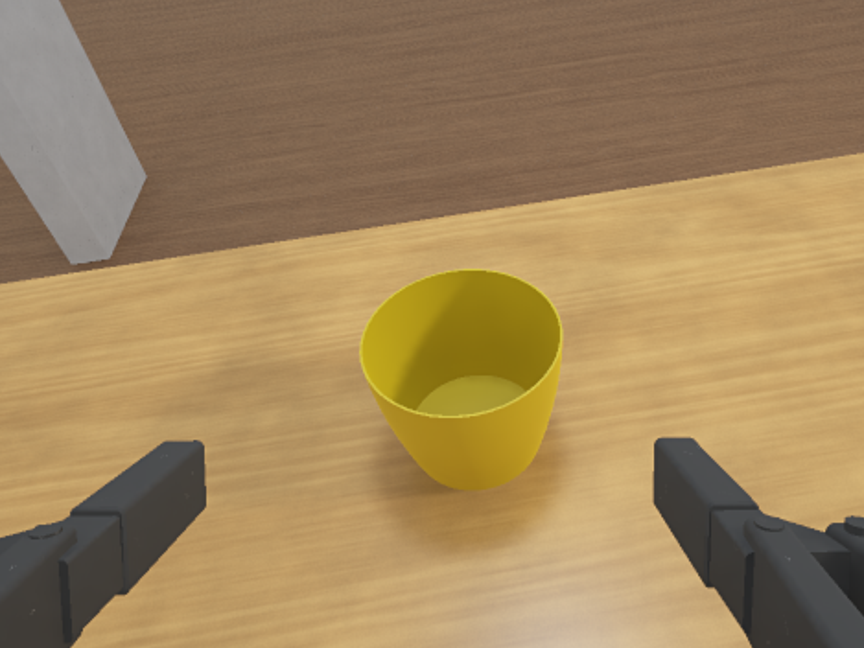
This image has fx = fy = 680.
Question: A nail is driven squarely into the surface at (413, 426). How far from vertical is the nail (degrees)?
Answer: 85

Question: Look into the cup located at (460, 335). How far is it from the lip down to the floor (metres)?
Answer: 0.069

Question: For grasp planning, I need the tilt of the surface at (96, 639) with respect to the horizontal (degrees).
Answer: 0

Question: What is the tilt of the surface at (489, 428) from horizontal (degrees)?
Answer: 86

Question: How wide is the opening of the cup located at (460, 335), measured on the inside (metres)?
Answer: 0.090

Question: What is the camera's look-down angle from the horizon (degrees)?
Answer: 44

